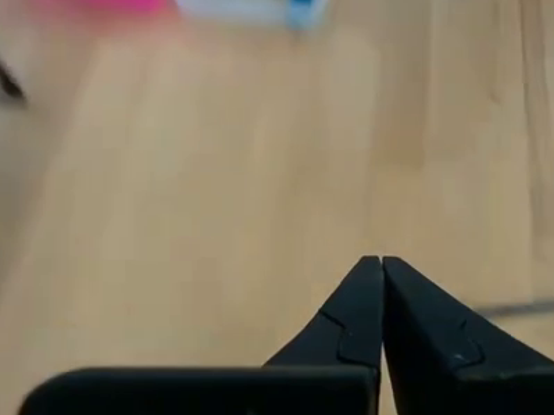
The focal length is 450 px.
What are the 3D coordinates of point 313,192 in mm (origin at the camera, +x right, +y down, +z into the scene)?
(29, -12, 352)

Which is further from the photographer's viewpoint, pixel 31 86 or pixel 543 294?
pixel 31 86

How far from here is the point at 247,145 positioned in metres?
0.364

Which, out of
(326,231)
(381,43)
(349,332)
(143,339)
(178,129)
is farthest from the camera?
(381,43)

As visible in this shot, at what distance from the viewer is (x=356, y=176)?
1.175ft

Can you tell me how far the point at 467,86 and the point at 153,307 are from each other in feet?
1.058

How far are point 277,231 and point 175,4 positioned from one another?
0.748 feet

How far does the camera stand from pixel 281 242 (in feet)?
1.107

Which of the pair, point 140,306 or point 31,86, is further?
point 31,86

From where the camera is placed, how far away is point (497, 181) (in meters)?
0.361

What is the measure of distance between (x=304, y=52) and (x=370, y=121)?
87 millimetres

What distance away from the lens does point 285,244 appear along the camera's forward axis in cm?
33.6

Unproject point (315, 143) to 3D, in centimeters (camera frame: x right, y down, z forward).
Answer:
(3.3, -5.2, 36.7)

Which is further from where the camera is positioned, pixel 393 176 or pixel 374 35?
pixel 374 35

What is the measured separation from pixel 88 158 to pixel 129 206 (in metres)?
0.050

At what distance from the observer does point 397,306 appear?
3.15 inches

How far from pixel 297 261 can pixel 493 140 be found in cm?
20.5

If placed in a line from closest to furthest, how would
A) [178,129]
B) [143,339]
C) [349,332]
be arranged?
[349,332], [143,339], [178,129]

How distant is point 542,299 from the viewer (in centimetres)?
32.7

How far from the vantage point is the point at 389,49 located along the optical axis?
40.4 cm

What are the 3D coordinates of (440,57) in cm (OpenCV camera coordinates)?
(15.4, -14.1, 40.4)

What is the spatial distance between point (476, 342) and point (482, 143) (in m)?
0.353

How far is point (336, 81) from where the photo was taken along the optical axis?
0.389 meters
